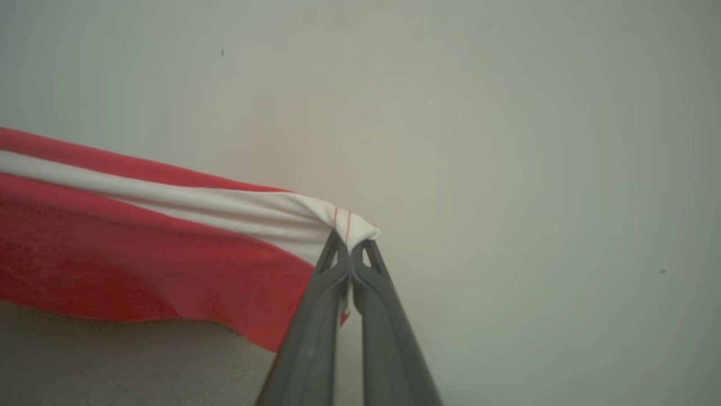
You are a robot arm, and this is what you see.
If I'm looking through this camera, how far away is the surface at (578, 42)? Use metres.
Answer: 0.259 m or so.
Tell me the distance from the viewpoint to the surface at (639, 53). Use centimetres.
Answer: It's 24.7 cm away.
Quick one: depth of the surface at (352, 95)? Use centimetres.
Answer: It's roughly 32.7 cm from the lens.
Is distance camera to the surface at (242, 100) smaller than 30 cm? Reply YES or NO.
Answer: NO
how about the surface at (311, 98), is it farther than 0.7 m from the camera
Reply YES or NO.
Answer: NO
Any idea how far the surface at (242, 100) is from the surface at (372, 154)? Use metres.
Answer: About 0.191 m.
